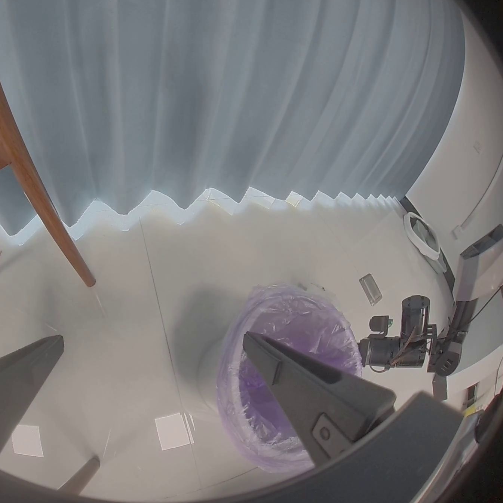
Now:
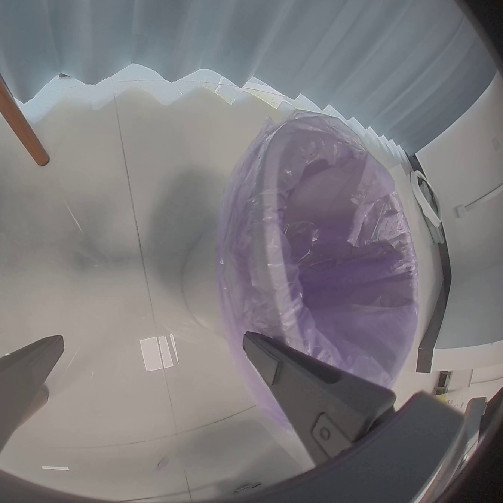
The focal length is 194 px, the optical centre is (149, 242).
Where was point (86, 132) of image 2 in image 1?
[121, 257]
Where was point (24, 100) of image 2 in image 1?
[70, 225]
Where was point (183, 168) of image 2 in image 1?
[197, 287]
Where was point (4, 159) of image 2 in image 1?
[55, 274]
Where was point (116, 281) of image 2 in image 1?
[151, 379]
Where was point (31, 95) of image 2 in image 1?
[75, 220]
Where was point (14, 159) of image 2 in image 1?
[64, 275]
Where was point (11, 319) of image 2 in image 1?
[67, 405]
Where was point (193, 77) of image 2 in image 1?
[202, 197]
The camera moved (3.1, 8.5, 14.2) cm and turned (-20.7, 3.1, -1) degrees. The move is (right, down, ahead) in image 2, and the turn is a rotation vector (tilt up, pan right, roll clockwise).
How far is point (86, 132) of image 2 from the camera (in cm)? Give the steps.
Same point in image 1: (121, 257)
Lens distortion: too large to triangulate
Depth by eye ≈ 37.8 cm
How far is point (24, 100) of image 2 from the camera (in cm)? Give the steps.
Same point in image 1: (70, 225)
Lens distortion: too large to triangulate
Depth by eye ≈ 34.9 cm
